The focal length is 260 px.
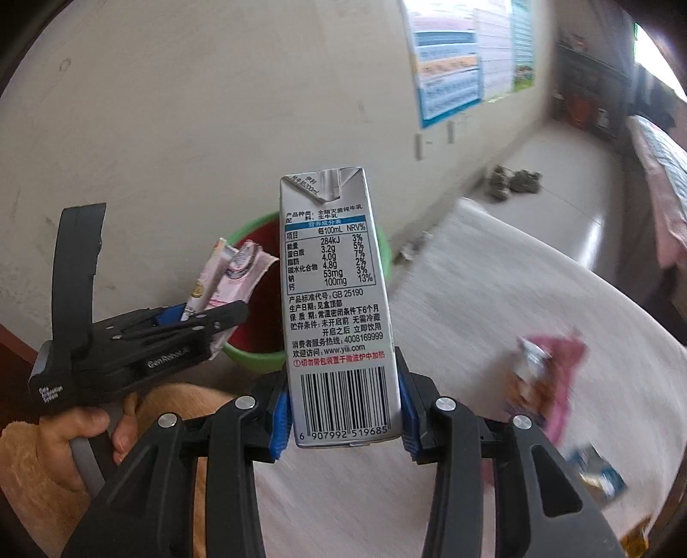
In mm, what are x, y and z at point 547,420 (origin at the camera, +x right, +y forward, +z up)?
(154, 136, -99)

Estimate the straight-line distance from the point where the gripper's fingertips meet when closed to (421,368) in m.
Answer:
0.134

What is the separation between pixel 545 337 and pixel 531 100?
163.7cm

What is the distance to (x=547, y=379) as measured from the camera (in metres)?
0.166

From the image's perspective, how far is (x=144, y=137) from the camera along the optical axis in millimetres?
252

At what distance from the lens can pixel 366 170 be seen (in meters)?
0.579

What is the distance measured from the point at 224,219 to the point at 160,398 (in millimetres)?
332

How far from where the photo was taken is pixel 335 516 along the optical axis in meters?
0.172

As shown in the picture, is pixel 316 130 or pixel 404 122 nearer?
pixel 316 130

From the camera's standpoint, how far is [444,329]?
0.251m

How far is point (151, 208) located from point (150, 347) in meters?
0.342

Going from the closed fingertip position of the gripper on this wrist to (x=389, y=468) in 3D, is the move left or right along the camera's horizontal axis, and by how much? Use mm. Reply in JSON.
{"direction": "right", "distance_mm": 38}

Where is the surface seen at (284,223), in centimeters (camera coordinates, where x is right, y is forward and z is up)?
(-2.3, 10.0, 2.6)

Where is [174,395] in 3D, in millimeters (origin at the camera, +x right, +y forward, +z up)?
(-164, 204, -103)

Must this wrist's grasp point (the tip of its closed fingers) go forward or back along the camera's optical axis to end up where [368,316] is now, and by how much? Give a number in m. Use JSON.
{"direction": "back", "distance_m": 0.039}

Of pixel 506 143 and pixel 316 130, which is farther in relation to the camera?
pixel 506 143

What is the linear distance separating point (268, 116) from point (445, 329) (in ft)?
1.372

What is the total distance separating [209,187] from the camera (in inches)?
14.83

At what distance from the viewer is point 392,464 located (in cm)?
19.2

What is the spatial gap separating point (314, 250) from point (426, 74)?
0.700 m

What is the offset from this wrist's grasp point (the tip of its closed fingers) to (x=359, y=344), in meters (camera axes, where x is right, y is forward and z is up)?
(0.004, -0.042, 0.018)

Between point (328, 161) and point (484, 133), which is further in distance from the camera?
point (484, 133)

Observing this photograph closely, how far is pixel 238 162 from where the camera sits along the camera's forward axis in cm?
38.3

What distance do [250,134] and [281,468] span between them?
467 mm

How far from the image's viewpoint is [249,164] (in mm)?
399

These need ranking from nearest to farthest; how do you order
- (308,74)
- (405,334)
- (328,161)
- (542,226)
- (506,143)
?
(405,334) → (308,74) → (328,161) → (542,226) → (506,143)

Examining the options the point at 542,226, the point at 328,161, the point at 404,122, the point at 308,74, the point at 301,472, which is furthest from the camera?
the point at 542,226
